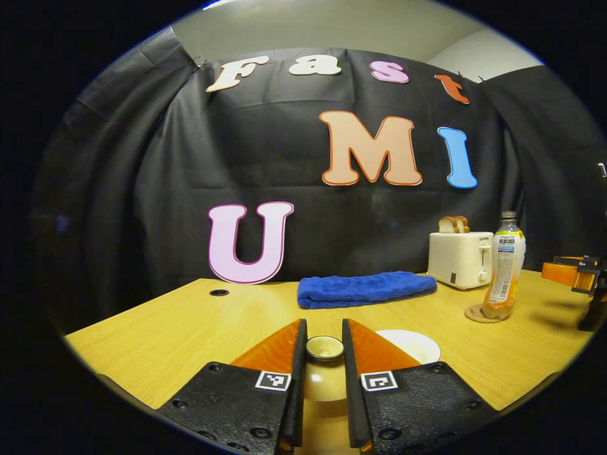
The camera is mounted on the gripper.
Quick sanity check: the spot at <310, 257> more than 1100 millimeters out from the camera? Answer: nope
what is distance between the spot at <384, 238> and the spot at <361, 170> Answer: 276 millimeters
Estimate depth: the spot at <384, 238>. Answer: 638 millimeters
